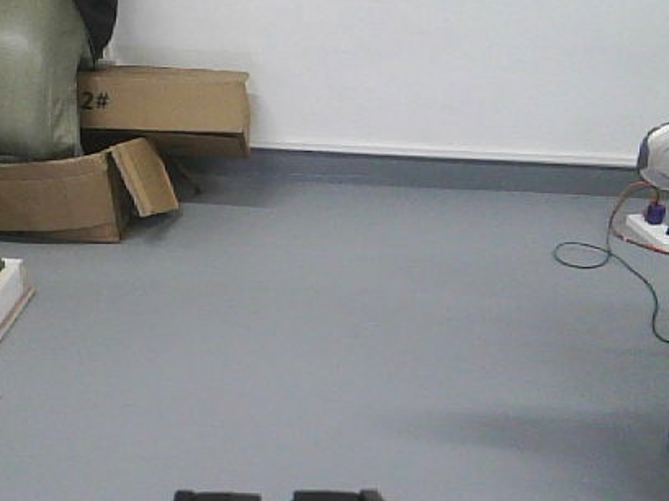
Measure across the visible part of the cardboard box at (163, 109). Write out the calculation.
Real size ≈ 25.2 cm
Edge pixels: (162, 149), (166, 67)
Size in the image = √((166 - 162)² + (149 - 67)²) = 82 px
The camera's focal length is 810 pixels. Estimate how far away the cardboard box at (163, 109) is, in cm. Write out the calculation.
Depth = focal length · real size / size in the image = 810 · 25.2 / 82 = 248.9 cm
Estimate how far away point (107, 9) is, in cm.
239.1
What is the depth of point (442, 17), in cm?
244.4
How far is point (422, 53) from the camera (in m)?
2.512
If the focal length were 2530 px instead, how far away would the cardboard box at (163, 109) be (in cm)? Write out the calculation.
Depth = focal length · real size / size in the image = 2530 · 25.2 / 82 = 777.5 cm
